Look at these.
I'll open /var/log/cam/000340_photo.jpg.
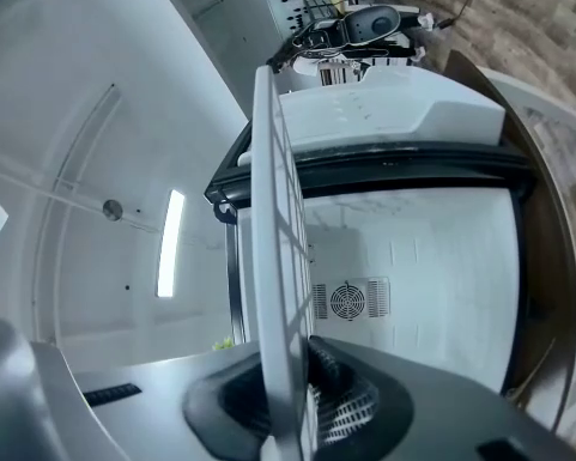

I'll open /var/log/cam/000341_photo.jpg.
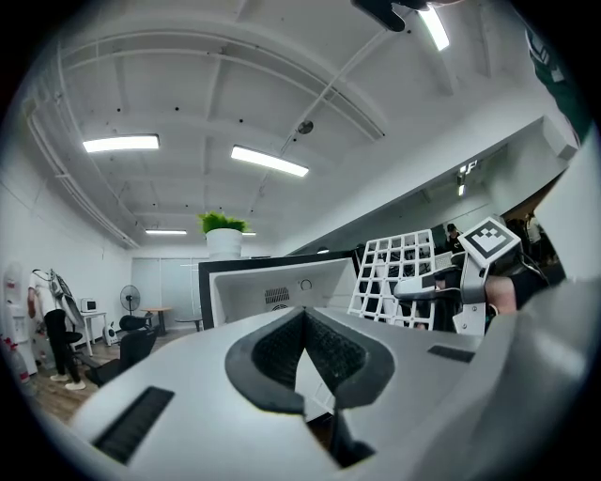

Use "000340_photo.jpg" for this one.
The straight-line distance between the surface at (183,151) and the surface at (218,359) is three hundred seventy-one centimetres.
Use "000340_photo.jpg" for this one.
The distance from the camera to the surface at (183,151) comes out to two hundred ninety-three centimetres.
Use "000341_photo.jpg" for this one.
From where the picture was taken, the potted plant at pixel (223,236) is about thirty-four centimetres away.
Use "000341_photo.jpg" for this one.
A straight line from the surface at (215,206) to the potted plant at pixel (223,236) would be four hundred fifty-three centimetres long.
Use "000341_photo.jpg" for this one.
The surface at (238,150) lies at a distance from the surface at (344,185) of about two hundred thirty-nine centimetres.
